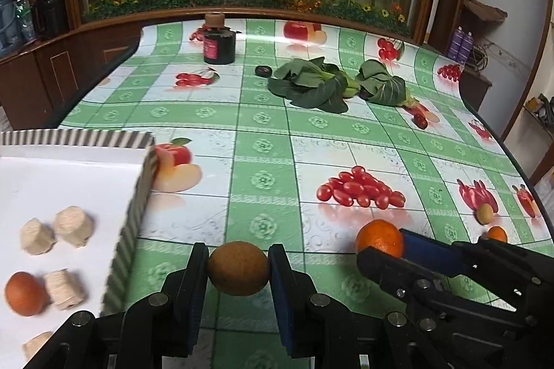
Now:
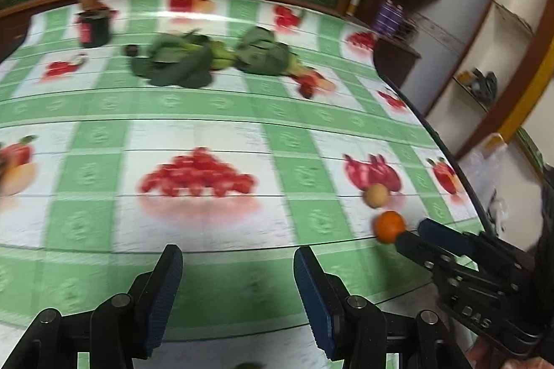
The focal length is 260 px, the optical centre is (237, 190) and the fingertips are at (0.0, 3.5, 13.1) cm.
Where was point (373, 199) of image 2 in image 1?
[483, 218]
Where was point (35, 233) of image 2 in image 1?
[212, 231]
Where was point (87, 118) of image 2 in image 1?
[242, 129]
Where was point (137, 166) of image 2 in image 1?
[309, 178]
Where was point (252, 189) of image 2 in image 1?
[403, 204]
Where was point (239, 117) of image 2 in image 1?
[378, 142]
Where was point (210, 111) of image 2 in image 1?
[354, 134]
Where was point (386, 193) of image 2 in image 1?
[492, 213]
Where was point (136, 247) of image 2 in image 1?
[325, 248]
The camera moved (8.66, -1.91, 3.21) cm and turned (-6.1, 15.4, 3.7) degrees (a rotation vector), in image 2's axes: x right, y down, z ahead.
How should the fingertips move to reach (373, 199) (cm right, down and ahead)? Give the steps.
Match in image 1: (483, 218)
Lens distortion: too large to triangulate
Depth: about 23.0 cm
Right of the camera: about 13.4 cm
Down from the camera: about 0.9 cm
Offset = (right, down, depth) - fingertips = (13.4, 0.9, 23.0) - (0.0, 3.5, 13.1) = (13.4, -2.6, 9.9) cm
Between the fingers? no
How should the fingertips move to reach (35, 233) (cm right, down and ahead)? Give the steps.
Match in image 1: (212, 231)
Lens distortion: too large to triangulate
Depth: about 15.3 cm
Right of the camera: about -15.6 cm
Down from the camera: about 3.3 cm
Offset = (right, down, depth) - fingertips = (-15.6, 3.3, 15.3) - (0.0, 3.5, 13.1) = (-15.6, -0.2, 2.2) cm
Between the fingers? no
